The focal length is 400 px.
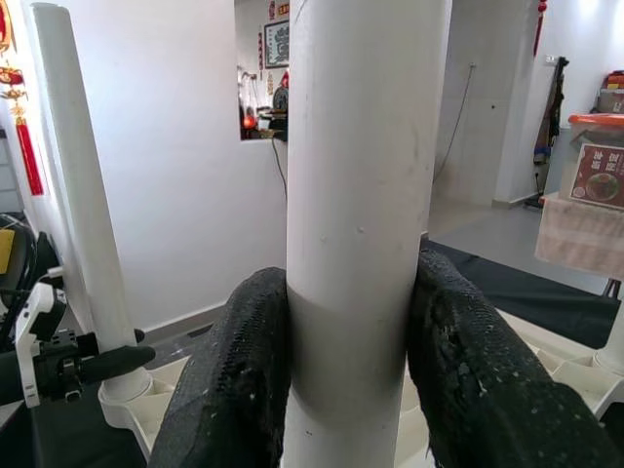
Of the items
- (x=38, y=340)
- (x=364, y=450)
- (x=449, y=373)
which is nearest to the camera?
(x=449, y=373)

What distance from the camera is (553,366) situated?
487 mm

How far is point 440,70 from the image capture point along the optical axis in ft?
0.24

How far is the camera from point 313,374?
8.2 centimetres

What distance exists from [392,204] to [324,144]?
0.02 metres

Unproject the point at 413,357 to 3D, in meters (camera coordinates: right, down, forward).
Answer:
(0.020, 0.025, 0.079)

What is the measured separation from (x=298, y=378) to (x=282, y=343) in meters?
0.01

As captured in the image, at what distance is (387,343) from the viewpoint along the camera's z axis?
0.08m

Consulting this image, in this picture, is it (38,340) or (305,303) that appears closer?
(305,303)

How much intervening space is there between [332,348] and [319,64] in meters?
0.05

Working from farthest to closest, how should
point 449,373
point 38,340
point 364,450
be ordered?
point 38,340, point 364,450, point 449,373

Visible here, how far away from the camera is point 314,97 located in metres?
0.07

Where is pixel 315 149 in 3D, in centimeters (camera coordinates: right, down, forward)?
(0.1, -1.4, 7.0)

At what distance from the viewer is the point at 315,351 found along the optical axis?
0.264ft

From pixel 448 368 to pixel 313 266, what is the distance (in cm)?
2.9

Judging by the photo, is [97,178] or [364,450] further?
[97,178]

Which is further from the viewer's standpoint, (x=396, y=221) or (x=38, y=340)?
(x=38, y=340)

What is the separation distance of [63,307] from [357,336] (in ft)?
1.39

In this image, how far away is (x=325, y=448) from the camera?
8.7 centimetres

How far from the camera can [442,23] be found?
7.1 centimetres

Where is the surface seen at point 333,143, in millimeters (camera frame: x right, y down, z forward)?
(4, -15, 69)

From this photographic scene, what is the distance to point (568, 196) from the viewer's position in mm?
1312

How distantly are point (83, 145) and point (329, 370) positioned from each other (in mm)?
416
